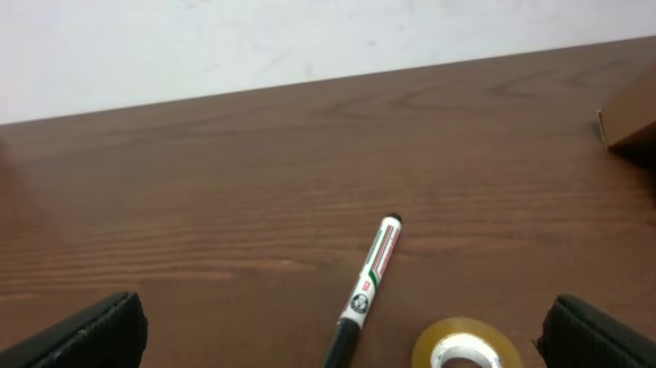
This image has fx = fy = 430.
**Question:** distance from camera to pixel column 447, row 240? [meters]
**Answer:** 0.322 m.

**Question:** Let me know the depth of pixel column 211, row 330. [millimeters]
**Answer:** 291 mm.

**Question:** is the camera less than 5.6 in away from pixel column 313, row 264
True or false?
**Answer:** False.

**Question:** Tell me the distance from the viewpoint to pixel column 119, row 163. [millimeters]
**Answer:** 503 mm.

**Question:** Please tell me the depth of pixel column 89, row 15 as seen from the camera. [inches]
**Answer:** 22.0 in.

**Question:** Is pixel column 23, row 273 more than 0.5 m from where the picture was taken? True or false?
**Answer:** False.

